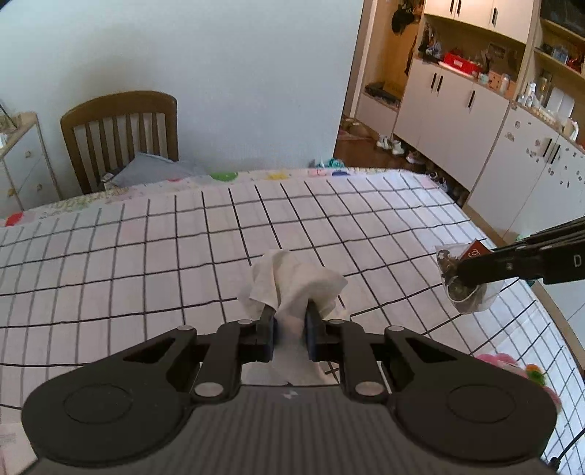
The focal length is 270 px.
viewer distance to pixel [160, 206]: 34 cm
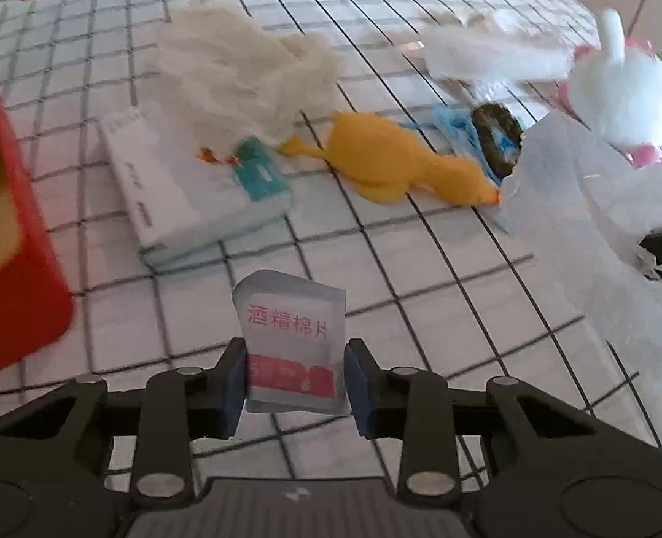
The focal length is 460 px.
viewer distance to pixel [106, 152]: 27 cm
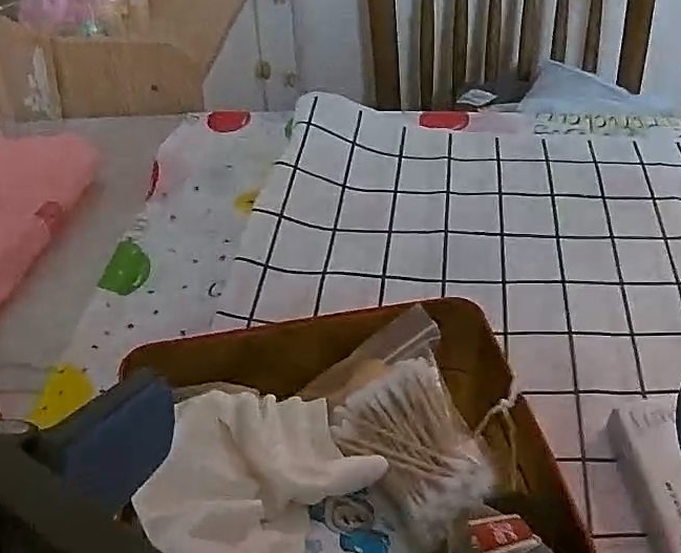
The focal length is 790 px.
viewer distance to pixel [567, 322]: 47 cm
